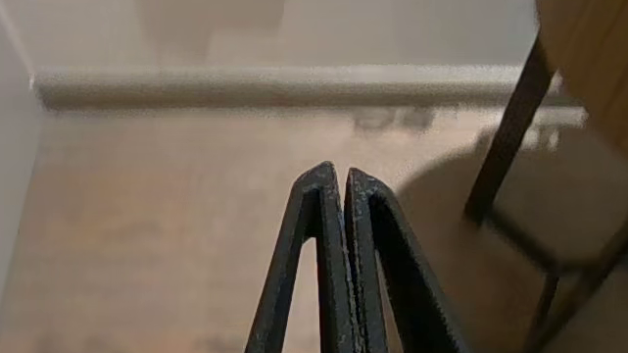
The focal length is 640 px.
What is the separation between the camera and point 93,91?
858 millimetres

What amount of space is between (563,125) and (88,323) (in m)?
0.679

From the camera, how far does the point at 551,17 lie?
42.7 cm

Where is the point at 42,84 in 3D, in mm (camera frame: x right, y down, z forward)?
(-361, -120, 841)

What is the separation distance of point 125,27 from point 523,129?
1.576 ft

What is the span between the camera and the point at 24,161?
0.803 metres

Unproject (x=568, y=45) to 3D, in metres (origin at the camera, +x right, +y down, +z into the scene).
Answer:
(0.159, -0.081, 0.412)

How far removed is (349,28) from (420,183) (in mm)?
219

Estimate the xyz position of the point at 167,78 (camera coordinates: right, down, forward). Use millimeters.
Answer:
(-198, -129, 859)

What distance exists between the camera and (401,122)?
0.905 metres

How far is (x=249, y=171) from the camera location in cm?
84.8

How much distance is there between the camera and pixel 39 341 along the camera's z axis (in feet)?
2.293

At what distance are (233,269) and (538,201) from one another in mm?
401

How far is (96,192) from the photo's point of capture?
32.05 inches

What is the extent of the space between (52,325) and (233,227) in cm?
24.0

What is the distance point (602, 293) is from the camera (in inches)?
30.32

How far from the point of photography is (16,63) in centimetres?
79.0

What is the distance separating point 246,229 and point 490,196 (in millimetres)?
301
